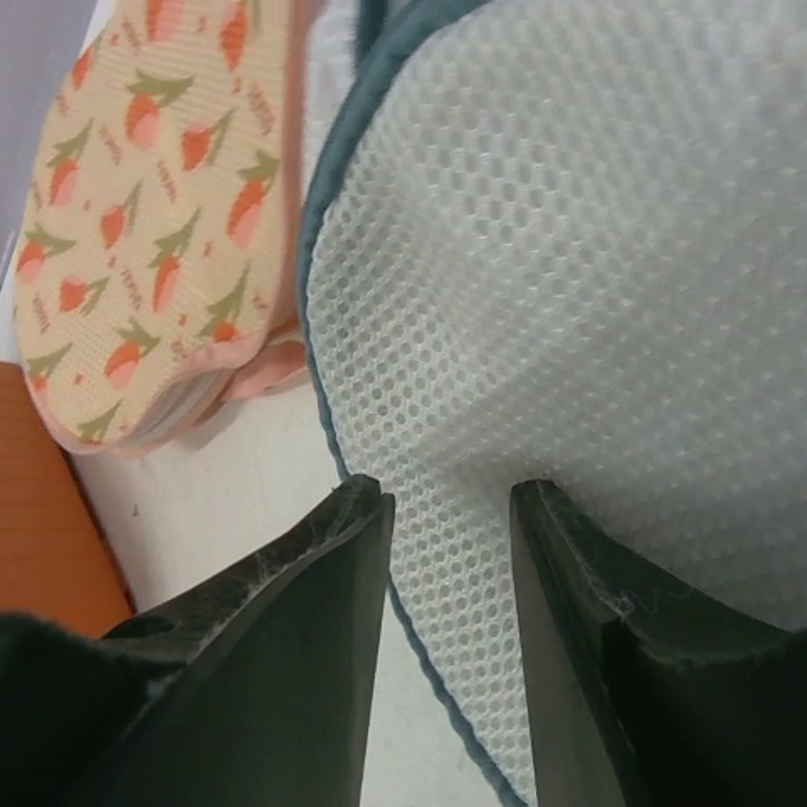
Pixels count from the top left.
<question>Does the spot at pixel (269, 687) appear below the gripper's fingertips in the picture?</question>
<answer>Yes.</answer>
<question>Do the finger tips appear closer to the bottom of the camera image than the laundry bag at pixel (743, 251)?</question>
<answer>Yes.</answer>
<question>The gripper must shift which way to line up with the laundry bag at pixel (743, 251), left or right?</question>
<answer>Right, as far as I can tell.</answer>
